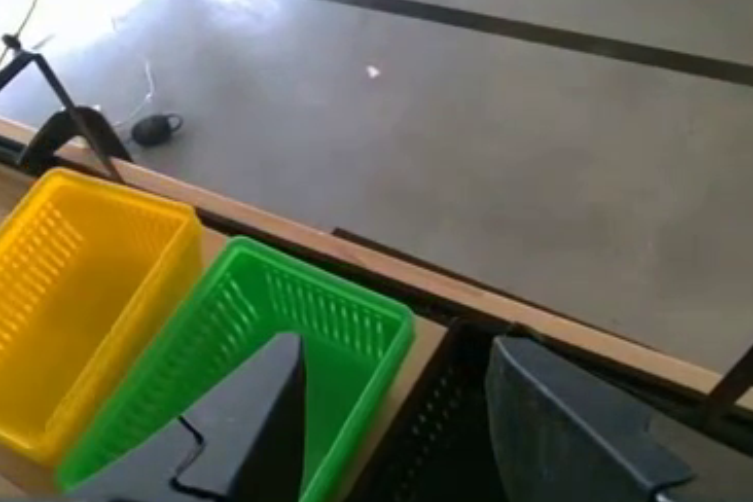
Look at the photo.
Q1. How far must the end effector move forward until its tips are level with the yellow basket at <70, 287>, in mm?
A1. about 309 millimetres

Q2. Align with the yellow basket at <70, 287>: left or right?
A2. left

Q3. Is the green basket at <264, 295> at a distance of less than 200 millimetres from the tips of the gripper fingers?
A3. no

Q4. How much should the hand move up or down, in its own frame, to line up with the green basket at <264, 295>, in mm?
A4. 110 millimetres down

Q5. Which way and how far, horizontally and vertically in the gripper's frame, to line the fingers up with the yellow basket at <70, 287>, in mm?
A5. 189 millimetres to the left, then 125 millimetres down

